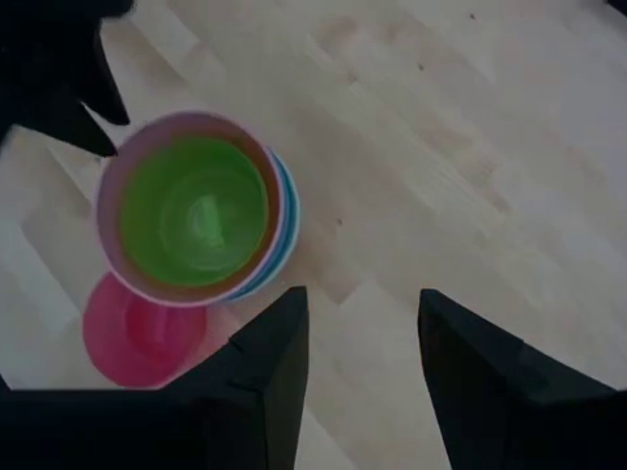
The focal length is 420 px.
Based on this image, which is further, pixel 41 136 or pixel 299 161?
pixel 41 136

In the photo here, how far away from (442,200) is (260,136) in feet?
0.648

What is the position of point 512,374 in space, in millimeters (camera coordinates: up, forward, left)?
(-21, 62, -30)

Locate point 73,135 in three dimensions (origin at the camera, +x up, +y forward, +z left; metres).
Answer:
(0.060, 0.255, 0.145)

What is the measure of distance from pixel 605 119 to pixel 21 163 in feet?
2.065

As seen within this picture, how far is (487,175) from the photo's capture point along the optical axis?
39.9 centimetres

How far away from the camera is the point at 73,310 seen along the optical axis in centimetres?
46.2

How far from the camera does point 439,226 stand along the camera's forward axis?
1.315 ft

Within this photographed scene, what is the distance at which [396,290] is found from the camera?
0.400 meters

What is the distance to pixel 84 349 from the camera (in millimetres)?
452

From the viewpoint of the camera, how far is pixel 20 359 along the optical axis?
0.465 metres

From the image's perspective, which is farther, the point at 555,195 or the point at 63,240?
the point at 63,240

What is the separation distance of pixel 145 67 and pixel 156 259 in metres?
0.261

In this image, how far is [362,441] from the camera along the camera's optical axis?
38.6 cm

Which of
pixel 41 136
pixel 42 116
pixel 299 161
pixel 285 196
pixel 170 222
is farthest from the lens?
pixel 41 136

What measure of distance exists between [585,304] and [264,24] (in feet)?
1.403

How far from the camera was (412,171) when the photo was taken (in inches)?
16.28

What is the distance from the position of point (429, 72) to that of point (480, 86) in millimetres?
52

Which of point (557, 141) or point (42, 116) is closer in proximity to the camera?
point (42, 116)

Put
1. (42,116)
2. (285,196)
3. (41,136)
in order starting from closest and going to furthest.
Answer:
(42,116), (285,196), (41,136)

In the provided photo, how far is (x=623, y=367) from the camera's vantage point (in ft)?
1.161

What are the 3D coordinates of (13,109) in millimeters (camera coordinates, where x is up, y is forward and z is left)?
(54, 180, 128)

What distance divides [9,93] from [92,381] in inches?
14.05
